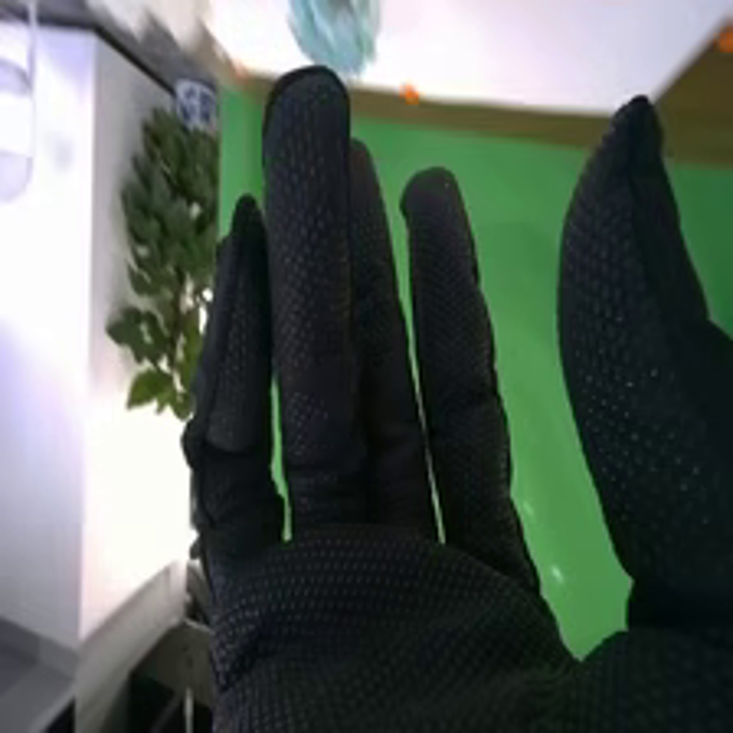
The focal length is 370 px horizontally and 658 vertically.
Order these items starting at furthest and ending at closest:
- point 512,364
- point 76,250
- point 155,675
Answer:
point 155,675, point 76,250, point 512,364

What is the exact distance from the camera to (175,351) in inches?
113.73

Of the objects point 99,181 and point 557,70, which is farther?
point 99,181

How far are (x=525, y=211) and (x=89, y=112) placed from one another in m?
2.739

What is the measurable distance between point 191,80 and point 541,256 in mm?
2599

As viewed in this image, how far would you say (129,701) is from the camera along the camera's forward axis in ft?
9.901

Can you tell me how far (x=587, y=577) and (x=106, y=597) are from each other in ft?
10.475

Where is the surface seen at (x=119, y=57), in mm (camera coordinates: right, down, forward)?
(-1721, -1186, 2516)

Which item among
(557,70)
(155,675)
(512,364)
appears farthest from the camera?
(155,675)

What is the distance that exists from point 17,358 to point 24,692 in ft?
4.318

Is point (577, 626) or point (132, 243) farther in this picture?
point (132, 243)

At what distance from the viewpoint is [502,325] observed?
1.137 m

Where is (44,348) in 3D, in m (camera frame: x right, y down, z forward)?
(-2.234, -0.061, 2.513)

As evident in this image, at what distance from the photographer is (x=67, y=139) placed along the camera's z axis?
2429 millimetres

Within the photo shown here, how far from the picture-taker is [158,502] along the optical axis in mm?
3158

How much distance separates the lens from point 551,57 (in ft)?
0.683

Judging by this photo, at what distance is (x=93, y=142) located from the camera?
2403 millimetres

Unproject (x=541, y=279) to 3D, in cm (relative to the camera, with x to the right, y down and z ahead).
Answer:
(51.3, -14.2, 110.2)

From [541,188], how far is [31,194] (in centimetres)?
312.5

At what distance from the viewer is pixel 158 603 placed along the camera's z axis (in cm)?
327.2

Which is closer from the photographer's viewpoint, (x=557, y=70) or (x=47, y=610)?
(x=557, y=70)

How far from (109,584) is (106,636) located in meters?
0.238

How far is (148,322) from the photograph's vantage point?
9.068 feet
